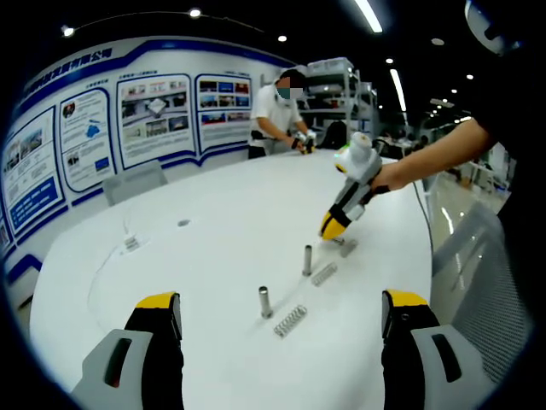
Input: Range to the spot at (329, 360), in centimetres? Round it. Reply in plain English.
Output: I'd say 15 centimetres.
Input: Range to the spot at (235, 218), in centimetres? Round it. Reply in plain English.
Output: I'd say 49 centimetres.
Input: Range to the spot at (185, 66), in centimetres? Round it. Reply in plain English.
Output: I'd say 148 centimetres.
Input: Range to the spot at (228, 162), in centimetres? Round it. Reply in plain English.
Output: I'd say 251 centimetres.
Input: Range to the spot at (284, 116), in centimetres? Round it. Reply in plain English.
Output: I'd say 140 centimetres.
Input: Range to the spot at (427, 267), in centimetres? Round it. Reply in plain English.
Output: I'd say 26 centimetres.
